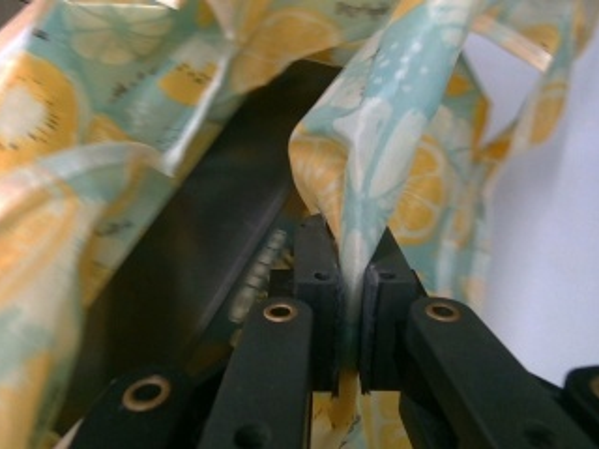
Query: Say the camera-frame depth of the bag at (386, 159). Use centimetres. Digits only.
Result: 8.8
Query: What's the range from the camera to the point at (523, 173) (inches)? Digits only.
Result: 8.3
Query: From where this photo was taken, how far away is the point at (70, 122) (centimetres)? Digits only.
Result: 16.6
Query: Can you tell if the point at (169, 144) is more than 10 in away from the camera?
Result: no
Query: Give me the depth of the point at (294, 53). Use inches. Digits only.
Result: 7.3
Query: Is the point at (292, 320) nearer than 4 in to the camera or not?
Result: yes
